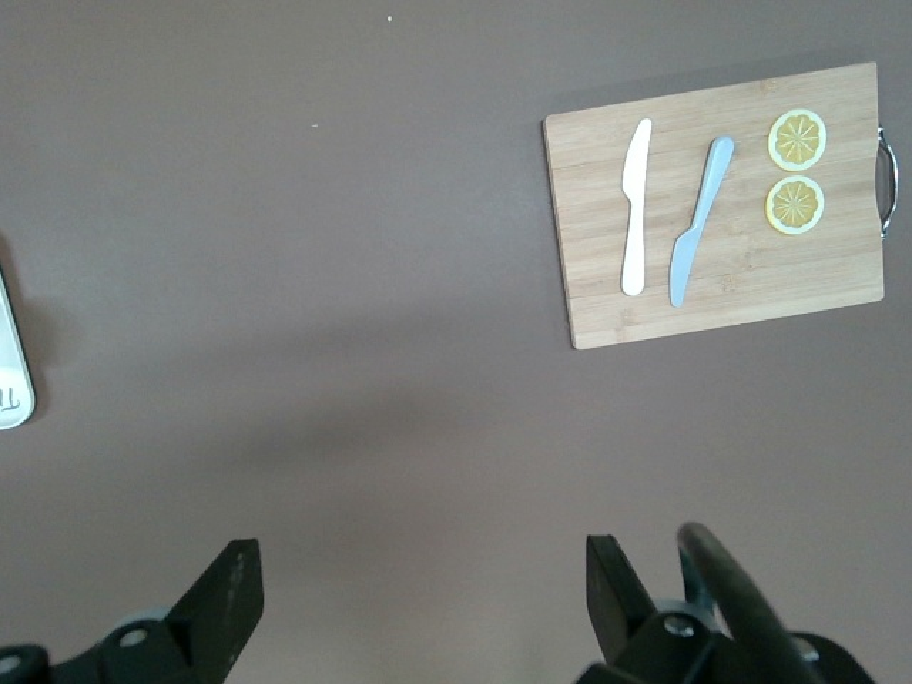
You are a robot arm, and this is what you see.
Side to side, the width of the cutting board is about 32 cm.
